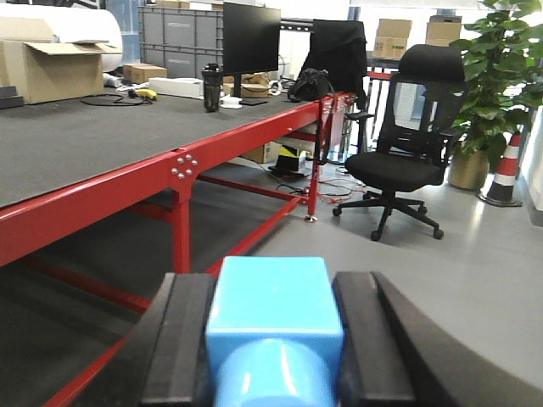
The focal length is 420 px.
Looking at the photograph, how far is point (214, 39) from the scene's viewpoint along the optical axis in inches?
99.14

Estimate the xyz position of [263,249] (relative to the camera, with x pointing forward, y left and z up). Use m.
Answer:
(2.244, 0.046, -0.317)

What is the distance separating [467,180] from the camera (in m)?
3.22

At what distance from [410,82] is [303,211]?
1.04m

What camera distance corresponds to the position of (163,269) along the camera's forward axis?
2004mm

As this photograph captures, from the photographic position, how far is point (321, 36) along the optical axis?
2550 mm

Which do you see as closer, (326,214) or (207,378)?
(207,378)

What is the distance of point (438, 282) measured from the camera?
6.672ft

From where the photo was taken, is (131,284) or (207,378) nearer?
(207,378)

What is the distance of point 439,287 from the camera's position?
2003 mm

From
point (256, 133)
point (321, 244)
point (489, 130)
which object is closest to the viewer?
point (256, 133)

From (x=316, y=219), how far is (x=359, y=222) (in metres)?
0.27

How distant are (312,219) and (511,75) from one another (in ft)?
5.59

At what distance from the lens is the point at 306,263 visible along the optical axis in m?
0.11

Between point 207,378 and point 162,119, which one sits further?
point 162,119

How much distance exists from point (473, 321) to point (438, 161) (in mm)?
1073

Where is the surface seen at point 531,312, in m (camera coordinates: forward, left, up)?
(1.853, -1.131, -0.533)

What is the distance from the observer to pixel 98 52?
1877 mm

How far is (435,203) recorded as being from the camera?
9.856 feet

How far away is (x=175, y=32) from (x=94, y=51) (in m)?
0.81

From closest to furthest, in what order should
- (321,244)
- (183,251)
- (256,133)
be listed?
1. (183,251)
2. (256,133)
3. (321,244)

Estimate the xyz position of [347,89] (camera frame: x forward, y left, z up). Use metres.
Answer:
(2.726, -0.487, 0.656)

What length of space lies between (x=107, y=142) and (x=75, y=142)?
0.289ft
